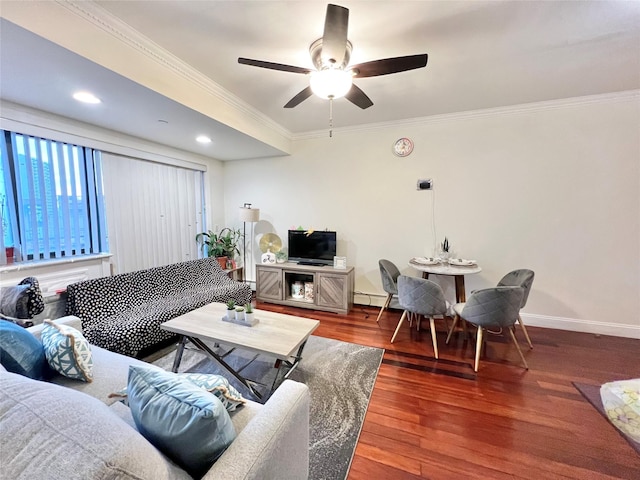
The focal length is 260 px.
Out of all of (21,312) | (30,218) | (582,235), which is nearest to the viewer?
(21,312)

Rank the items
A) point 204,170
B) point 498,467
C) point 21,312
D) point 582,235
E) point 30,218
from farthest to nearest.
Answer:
1. point 204,170
2. point 582,235
3. point 30,218
4. point 21,312
5. point 498,467

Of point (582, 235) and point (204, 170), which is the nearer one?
point (582, 235)

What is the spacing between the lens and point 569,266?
9.87ft

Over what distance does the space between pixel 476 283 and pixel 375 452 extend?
103 inches

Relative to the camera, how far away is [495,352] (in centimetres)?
255

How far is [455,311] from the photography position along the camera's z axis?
8.50ft

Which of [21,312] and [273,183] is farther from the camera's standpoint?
[273,183]

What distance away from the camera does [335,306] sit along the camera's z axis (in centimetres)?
359

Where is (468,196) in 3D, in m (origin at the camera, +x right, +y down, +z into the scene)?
(1.90, -0.56, 3.30)

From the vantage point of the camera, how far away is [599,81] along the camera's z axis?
250 centimetres

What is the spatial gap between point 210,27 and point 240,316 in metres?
2.12

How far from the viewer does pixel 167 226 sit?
379cm

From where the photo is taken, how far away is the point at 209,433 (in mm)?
773

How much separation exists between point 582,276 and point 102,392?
447 cm

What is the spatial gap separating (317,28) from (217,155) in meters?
2.94

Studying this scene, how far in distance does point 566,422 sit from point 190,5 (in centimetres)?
358

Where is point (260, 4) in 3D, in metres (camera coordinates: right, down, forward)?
(-0.36, -1.44, 1.58)

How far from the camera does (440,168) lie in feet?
11.1

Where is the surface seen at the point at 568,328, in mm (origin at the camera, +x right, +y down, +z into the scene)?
(2926, 1042, 3031)

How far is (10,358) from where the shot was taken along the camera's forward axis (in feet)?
3.75

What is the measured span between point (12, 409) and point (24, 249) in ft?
9.21
